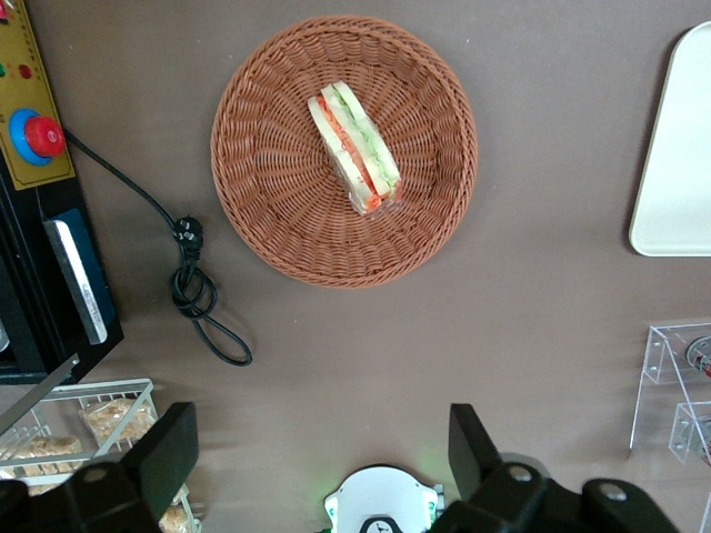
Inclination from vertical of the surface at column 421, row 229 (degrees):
32 deg
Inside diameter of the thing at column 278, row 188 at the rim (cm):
27.4 cm
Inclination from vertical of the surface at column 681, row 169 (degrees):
88 deg
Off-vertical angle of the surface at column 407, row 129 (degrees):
83 deg
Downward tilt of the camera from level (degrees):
69 deg
